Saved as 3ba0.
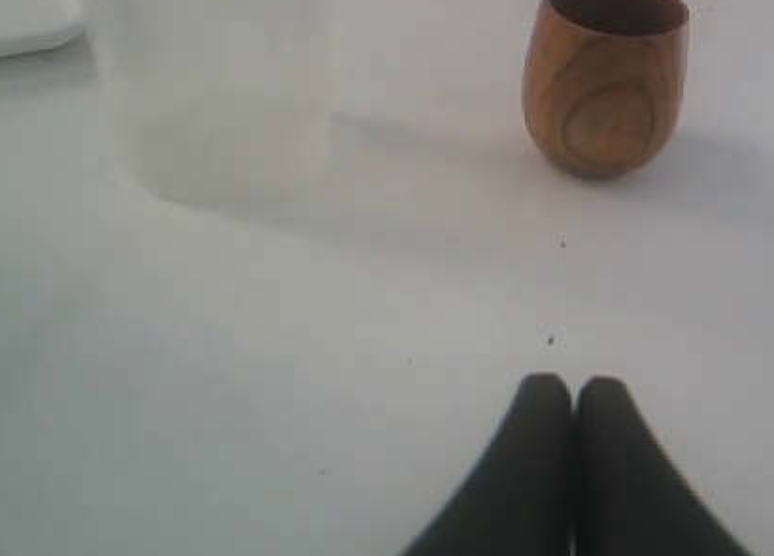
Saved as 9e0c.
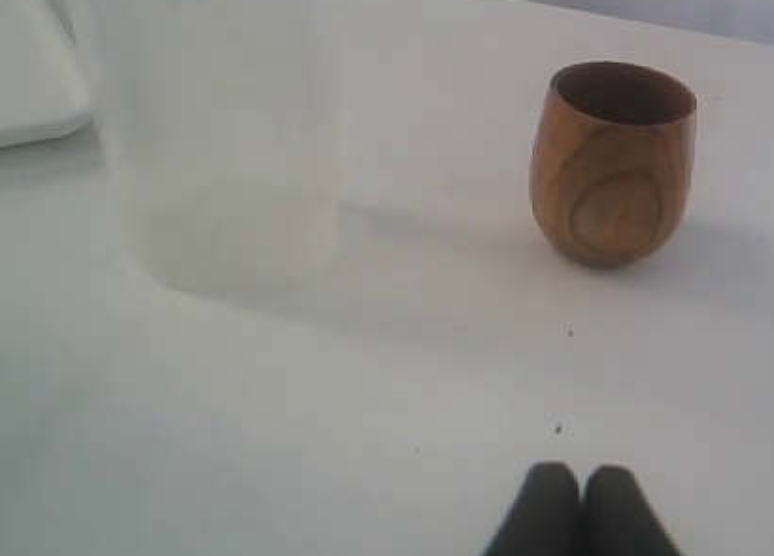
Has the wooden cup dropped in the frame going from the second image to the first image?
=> no
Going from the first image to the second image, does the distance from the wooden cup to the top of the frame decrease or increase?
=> increase
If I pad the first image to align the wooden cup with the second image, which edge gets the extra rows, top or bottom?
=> top
